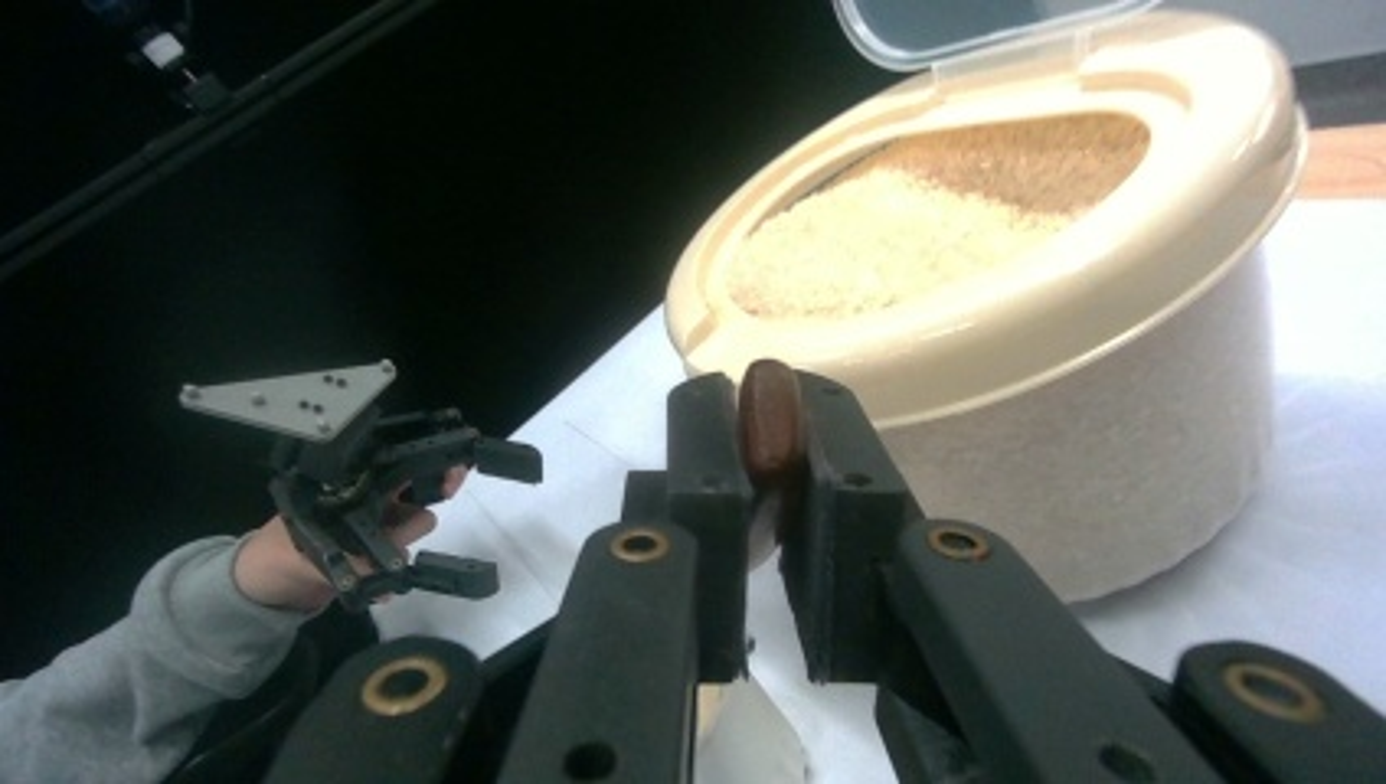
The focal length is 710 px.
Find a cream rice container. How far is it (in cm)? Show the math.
Location: (1008, 155)
Edges: (835, 120), (1270, 379)
Apparent span = √((1270 − 835)² + (379 − 120)²) = 506 px
Real span ≈ 18.8 cm
Distance = focal length × real span ÷ apparent span = 710 × 18.8 ÷ 506 = 26.4 cm
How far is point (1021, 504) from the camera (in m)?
0.209
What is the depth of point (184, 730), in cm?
44.5
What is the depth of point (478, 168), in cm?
116.8
